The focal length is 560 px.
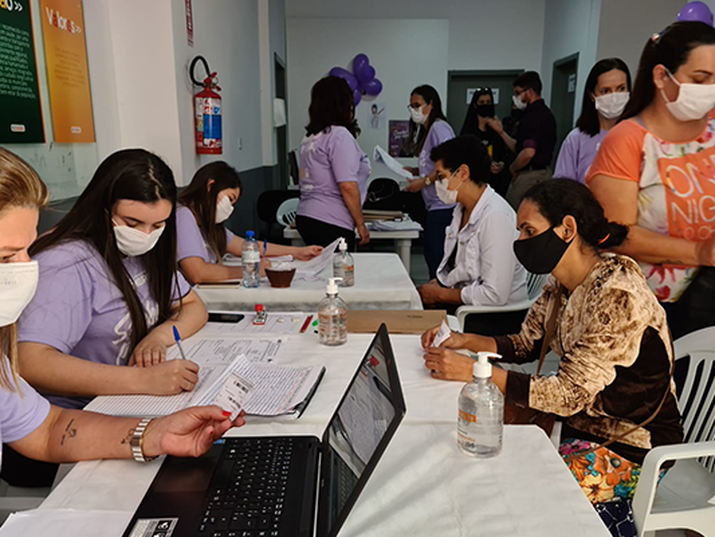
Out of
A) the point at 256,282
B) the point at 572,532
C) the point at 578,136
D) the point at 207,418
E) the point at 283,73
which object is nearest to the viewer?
the point at 572,532

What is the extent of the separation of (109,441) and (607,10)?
6.09 metres

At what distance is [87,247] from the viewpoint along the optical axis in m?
1.48

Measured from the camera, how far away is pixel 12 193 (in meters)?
0.84

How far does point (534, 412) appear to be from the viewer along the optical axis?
1.35 metres

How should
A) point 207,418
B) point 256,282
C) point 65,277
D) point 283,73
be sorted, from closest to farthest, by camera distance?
point 207,418
point 65,277
point 256,282
point 283,73

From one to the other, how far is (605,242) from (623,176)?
552 millimetres

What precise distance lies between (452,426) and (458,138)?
177 centimetres

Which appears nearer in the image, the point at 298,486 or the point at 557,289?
the point at 298,486

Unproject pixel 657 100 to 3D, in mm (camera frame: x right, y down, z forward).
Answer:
(1011, -566, 1894)

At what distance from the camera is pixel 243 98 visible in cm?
490

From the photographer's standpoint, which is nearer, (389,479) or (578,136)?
(389,479)

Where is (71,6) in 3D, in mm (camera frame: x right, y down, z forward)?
(-1193, -1095, 2360)

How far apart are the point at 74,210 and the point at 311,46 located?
21.0 ft

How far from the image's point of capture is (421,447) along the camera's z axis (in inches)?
41.5

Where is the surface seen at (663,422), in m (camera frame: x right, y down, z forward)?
(0.74, 0.37, 1.36)

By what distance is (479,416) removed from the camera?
102 cm

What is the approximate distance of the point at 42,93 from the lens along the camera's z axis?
2127 millimetres

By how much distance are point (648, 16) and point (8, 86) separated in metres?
5.74

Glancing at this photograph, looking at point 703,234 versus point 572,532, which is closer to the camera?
point 572,532

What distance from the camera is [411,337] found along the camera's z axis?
5.52 feet

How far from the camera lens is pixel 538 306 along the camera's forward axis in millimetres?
1716

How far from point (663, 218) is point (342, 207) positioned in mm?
1946
